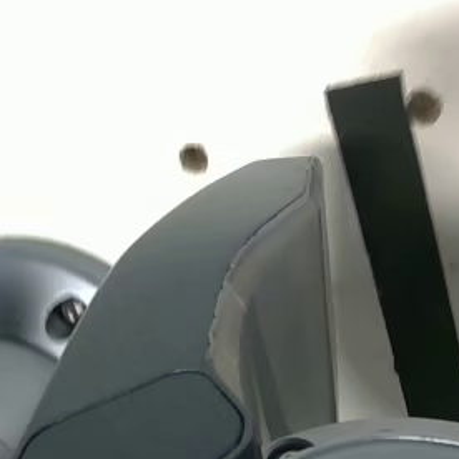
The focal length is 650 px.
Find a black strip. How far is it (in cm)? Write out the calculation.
Location: (370, 118)
Opposite edges: (369, 262), (436, 247)
Size in the image = √((436 - 369)² + (262 - 247)²) = 69 px
Real size ≈ 1.9 cm
Depth = focal length · real size / size in the image = 650 · 1.9 / 69 = 17.9 cm
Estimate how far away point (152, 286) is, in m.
0.088
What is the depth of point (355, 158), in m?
0.173
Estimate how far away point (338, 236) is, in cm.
18.3
